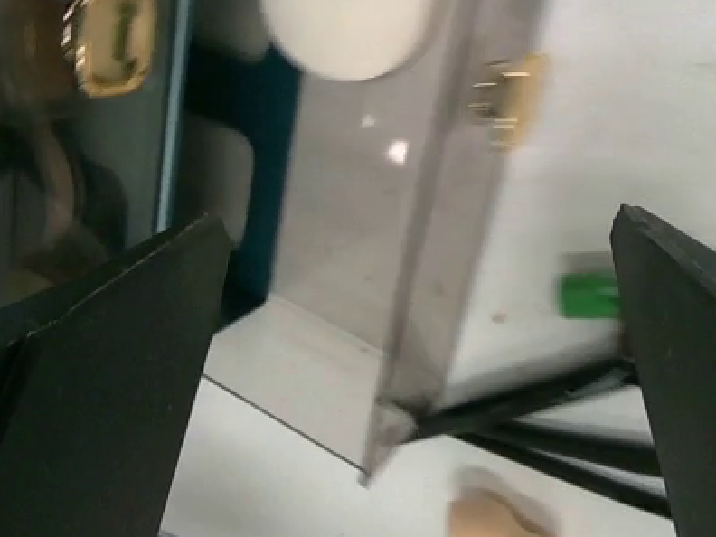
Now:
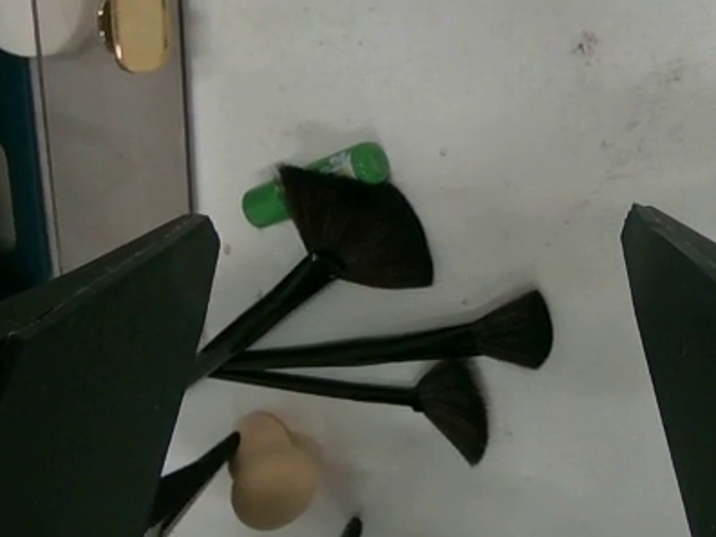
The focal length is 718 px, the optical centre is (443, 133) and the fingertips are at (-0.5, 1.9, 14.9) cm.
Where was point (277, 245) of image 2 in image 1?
[569, 331]
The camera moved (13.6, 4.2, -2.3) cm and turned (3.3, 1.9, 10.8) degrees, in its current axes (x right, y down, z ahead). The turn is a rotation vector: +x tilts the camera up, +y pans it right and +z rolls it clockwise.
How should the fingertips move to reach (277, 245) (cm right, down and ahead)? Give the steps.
Match in image 1: (569, 331)
Lens distortion: small
With the camera's turn undone = (569, 331) rotated by (-3.3, -1.9, -10.8) degrees = (586, 349)
Shift in x = 586 - 277 = 309 px
Pixels from centre = 586 - 443 = 143 px
Depth = (focal length * move right - pixels from centre * move ahead) / shift = (718 * 13.6 - 143 * (-2.3)) / 309 = (9764.8 - (-328.9)) / 309 = 10093.7 / 309 = 32.7 cm
Right of the camera = (x - centre x) * depth / focal length = (277 - 443) * 32.7 / 718 = -7.6 cm
Down from the camera = (y - centre y) * depth / focal length = (245 - 133) * 32.7 / 718 = 5.1 cm
From the fingertips = (right, down, depth) - fingertips = (-7.6, 5.1, 32.7) - (-0.5, 1.9, 14.9) = (-7.1, 3.2, 17.8) cm
Is that point where the fingertips would close? no
